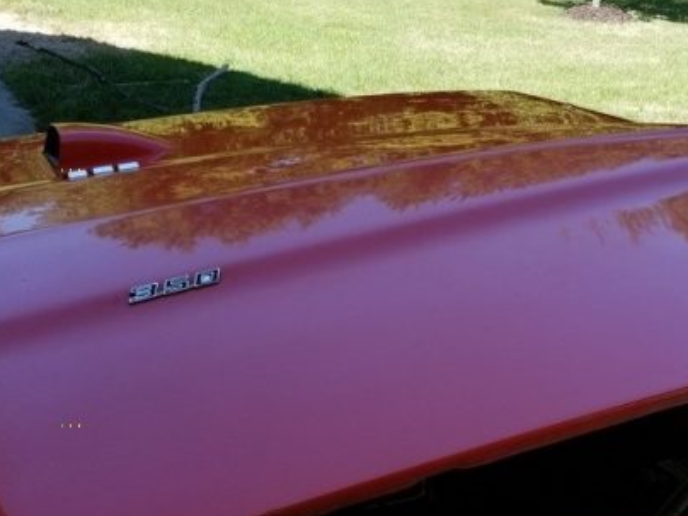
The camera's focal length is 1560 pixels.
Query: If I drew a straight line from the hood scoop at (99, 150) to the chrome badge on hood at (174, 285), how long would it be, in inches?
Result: 23.3 in
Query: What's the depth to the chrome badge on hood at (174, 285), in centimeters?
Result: 171.5 cm
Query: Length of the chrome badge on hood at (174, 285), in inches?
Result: 4.1 in
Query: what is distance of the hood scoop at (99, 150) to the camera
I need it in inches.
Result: 88.1 in
